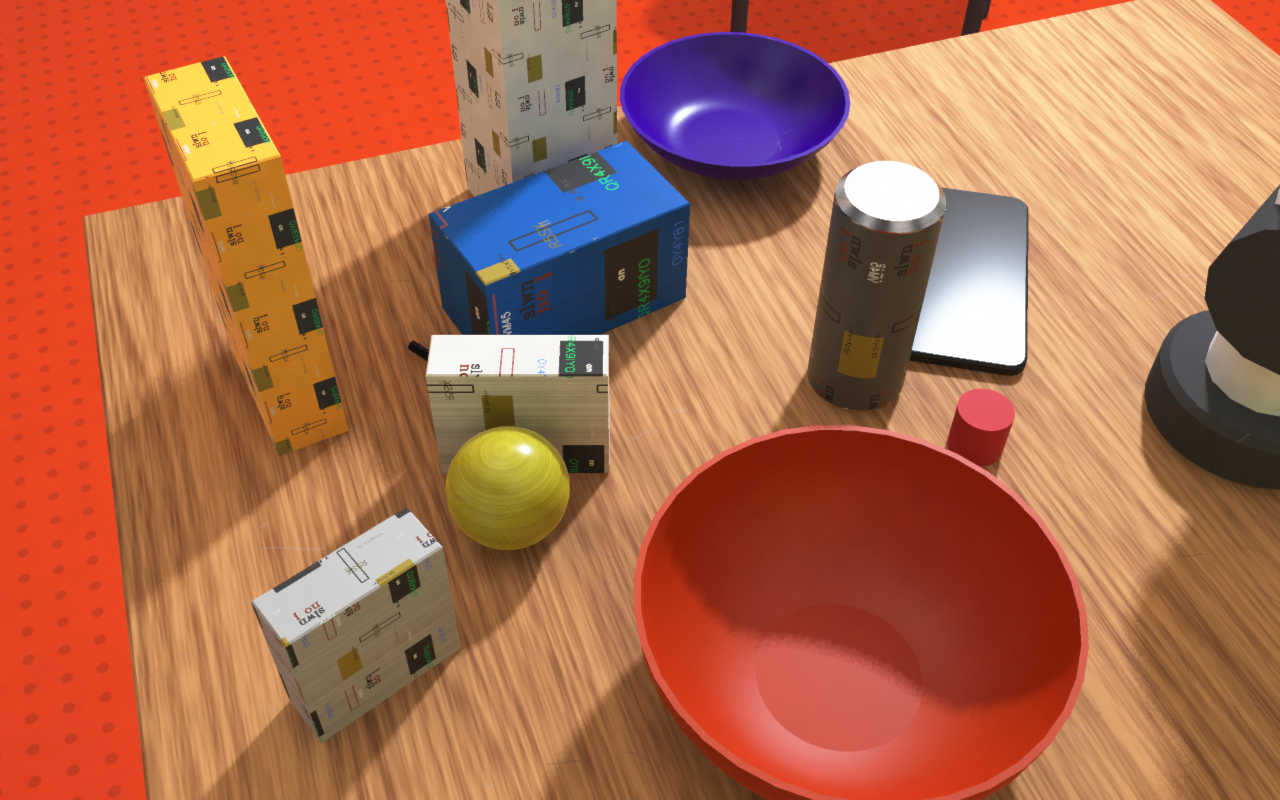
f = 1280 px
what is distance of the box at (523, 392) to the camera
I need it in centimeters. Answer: approx. 61.7cm
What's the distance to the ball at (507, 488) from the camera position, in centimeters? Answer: approx. 59.0cm
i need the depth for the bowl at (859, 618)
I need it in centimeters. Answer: approx. 60.2cm
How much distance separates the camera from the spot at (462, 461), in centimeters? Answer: approx. 60.2cm
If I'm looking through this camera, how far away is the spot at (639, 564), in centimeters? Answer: approx. 54.3cm
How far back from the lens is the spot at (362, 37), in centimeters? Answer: approx. 235.8cm
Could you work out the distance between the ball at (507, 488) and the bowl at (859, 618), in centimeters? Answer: approx. 17.7cm
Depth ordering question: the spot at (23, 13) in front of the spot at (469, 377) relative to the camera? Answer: no
